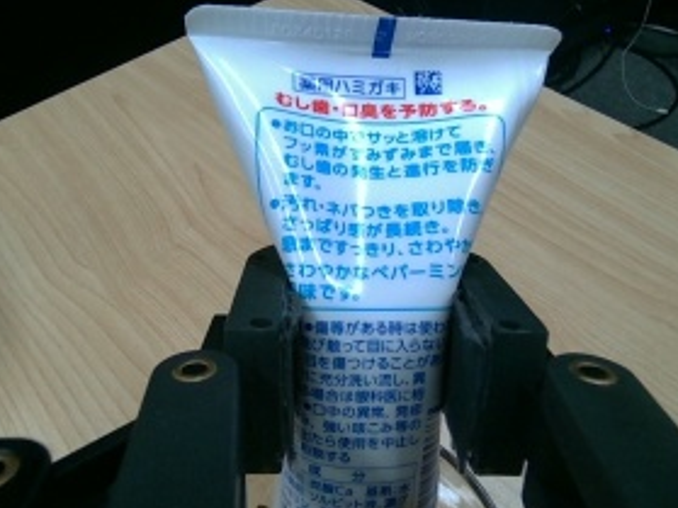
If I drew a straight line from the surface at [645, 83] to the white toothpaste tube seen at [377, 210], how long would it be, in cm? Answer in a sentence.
The real-world distance between the surface at [645, 83] and the white toothpaste tube seen at [377, 210] is approximately 168.2 centimetres.

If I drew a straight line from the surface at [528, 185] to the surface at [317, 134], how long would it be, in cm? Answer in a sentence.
The real-world distance between the surface at [528, 185] and the surface at [317, 134] is approximately 27.4 centimetres.

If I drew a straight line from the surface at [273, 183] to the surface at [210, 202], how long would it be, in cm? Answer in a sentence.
The real-world distance between the surface at [273, 183] and the surface at [210, 202] is approximately 25.3 centimetres.

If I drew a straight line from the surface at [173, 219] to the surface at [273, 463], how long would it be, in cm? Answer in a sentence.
The real-world distance between the surface at [173, 219] and the surface at [273, 463] is approximately 26.4 centimetres.

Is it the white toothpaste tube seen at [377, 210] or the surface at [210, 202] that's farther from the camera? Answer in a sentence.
In this photo, of the white toothpaste tube seen at [377, 210] and the surface at [210, 202], the more distant one is the surface at [210, 202].

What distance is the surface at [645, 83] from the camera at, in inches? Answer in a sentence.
The surface at [645, 83] lies at roughly 58.1 inches from the camera.

